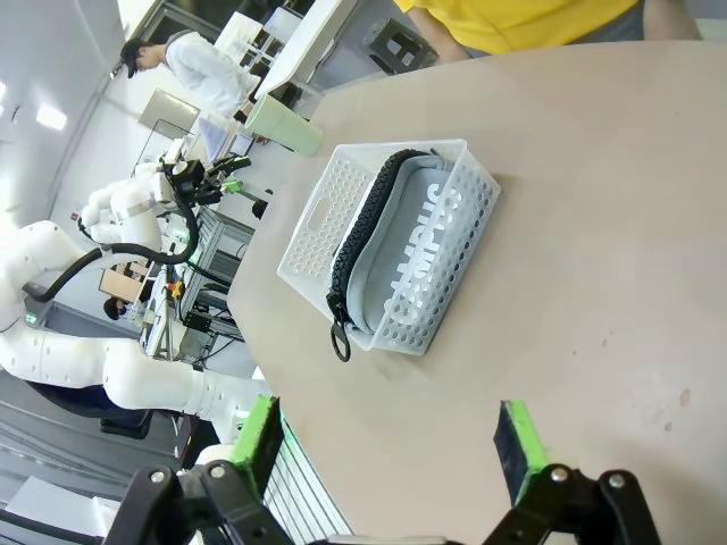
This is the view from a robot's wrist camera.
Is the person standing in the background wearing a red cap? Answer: No, the cap is black.
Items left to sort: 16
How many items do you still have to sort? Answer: 16 items
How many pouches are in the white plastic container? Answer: There is one pouch in it.
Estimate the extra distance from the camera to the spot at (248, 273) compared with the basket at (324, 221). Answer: The spot at (248, 273) is farther by 13.6 inches.
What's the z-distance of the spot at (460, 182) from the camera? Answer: 14.3 inches.
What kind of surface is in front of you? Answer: It is a smooth, beige tabletop with a curved edge.
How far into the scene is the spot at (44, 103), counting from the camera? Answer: I'd say 103.6 inches.
